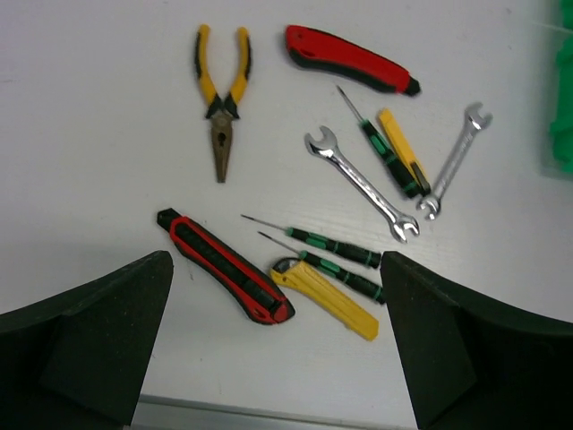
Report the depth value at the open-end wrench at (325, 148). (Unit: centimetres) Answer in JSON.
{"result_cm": 36.2}
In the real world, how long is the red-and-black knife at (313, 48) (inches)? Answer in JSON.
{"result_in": 5.9}
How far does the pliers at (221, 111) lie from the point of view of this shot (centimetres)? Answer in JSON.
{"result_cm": 34.4}
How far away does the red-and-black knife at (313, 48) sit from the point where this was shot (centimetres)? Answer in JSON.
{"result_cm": 35.2}
